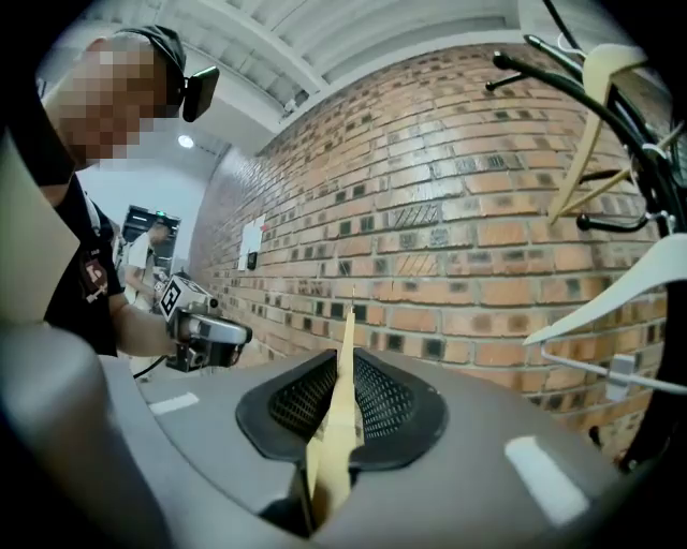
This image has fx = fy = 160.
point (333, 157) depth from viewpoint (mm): 576
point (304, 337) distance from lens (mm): 524
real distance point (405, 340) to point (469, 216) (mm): 318
